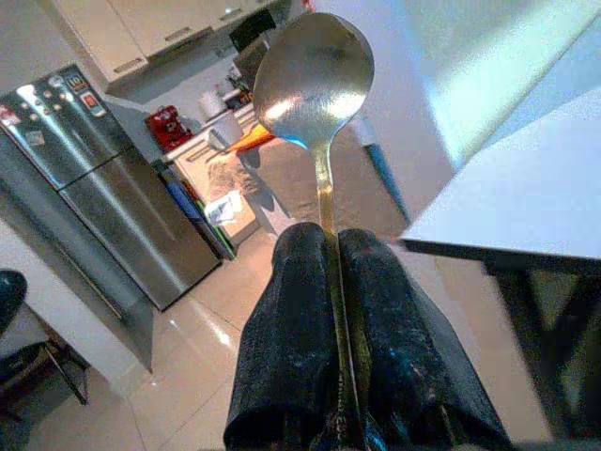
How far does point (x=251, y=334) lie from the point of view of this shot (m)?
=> 0.065
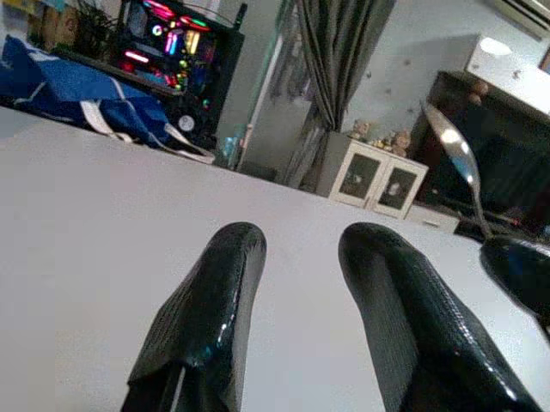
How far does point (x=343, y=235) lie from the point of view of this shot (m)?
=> 0.105
